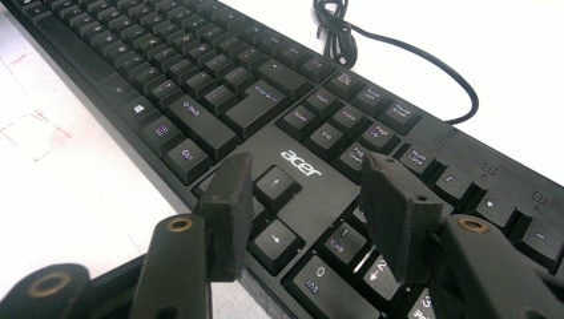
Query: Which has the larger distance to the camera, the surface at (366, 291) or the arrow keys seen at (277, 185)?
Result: the arrow keys seen at (277, 185)
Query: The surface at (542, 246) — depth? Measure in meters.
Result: approximately 0.115 meters
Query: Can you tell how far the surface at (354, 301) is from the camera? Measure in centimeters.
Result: approximately 10.6 centimeters
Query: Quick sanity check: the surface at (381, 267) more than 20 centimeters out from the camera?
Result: no
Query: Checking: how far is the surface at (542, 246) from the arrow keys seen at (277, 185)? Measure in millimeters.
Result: approximately 111 millimeters
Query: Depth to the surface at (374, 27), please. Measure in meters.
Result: approximately 0.250 meters
